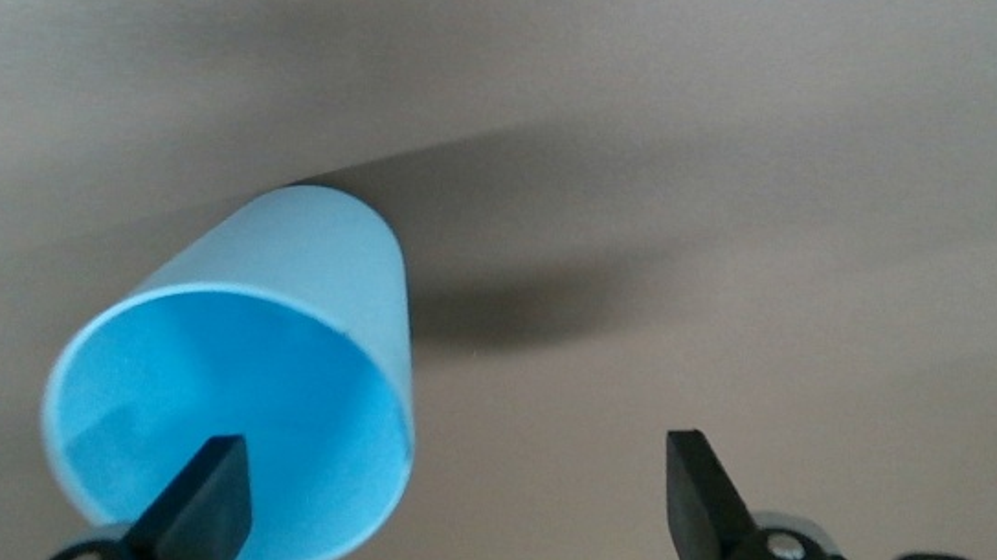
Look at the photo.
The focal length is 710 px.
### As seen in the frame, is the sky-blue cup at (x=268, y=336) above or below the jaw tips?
above

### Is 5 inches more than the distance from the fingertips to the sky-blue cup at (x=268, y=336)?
yes

